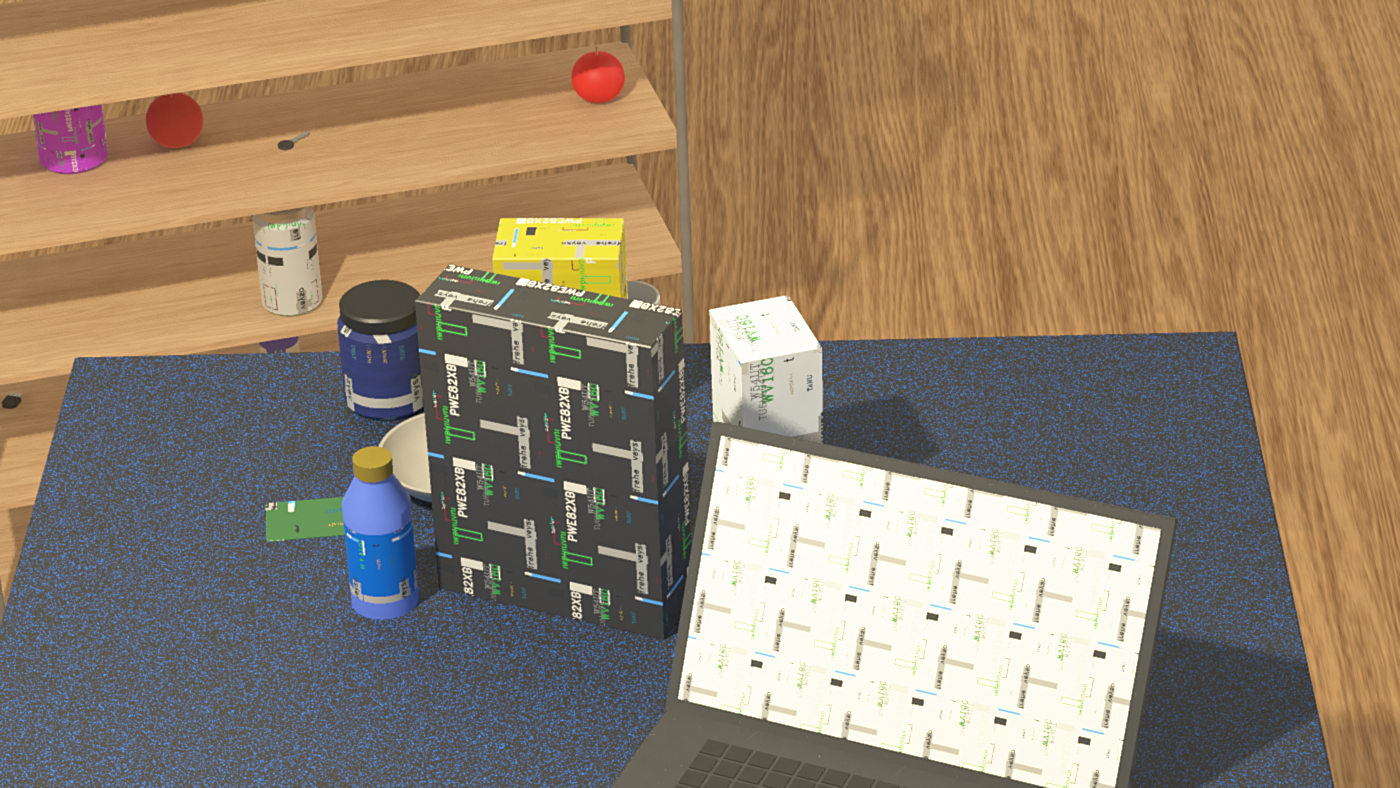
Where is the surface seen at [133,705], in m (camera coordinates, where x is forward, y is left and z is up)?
(2.817, 0.424, -0.233)

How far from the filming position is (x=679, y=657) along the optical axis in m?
2.77

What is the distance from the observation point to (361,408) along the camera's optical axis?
3.13 metres

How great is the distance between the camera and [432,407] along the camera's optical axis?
2.84 m

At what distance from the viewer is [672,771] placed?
2.71 m

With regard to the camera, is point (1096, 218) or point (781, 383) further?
point (1096, 218)

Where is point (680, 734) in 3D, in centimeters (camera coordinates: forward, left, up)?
(274.7, 1.4, -24.9)

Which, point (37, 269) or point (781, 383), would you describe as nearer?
point (781, 383)

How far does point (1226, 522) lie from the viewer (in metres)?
2.98

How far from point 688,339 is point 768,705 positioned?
171.8 centimetres

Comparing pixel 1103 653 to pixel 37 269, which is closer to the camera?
pixel 1103 653

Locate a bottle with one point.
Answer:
[379, 538]

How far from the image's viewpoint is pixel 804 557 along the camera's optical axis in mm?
2727

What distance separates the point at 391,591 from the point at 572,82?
156.7 centimetres

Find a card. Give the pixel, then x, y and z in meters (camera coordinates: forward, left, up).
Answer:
(304, 519), at (3.017, 0.317, -0.101)

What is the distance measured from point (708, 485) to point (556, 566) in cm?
17.8

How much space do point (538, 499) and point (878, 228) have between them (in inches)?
91.73

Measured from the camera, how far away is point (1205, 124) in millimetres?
5343

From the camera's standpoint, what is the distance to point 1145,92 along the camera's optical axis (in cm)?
543.0
